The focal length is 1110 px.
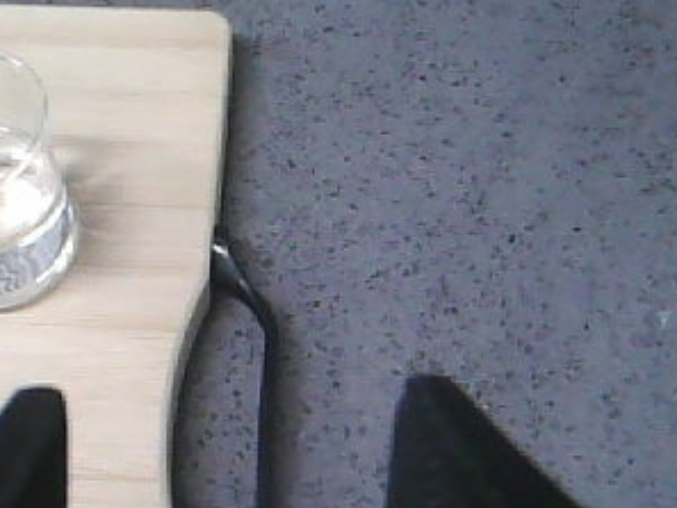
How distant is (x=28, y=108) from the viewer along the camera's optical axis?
0.280 meters

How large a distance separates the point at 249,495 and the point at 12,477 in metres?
0.209

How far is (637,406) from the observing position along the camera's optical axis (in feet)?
1.034

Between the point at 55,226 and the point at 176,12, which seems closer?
the point at 55,226

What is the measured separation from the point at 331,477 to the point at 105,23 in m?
0.162

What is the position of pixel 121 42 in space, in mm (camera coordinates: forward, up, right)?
(351, 68, -70)

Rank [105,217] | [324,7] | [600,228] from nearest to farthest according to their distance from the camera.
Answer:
[105,217], [600,228], [324,7]

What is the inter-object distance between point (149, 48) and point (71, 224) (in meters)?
0.073

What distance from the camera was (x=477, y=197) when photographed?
0.348 meters

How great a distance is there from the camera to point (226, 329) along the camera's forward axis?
0.320m

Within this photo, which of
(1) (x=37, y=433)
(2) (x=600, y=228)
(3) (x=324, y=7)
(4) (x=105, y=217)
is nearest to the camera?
(1) (x=37, y=433)

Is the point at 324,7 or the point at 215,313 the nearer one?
the point at 215,313

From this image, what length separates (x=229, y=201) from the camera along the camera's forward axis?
1.128ft

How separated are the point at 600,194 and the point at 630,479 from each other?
89 millimetres

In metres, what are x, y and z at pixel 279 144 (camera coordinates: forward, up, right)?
(0.356, 0.035, -0.019)

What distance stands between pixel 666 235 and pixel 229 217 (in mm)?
131

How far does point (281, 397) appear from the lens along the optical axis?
0.311m

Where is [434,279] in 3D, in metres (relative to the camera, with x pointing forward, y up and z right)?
(0.333, -0.007, 0.028)

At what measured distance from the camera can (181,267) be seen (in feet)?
1.015

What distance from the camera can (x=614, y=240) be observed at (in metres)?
0.342

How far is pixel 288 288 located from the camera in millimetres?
329

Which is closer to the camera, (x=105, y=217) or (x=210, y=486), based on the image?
(x=210, y=486)

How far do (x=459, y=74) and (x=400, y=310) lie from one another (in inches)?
3.63
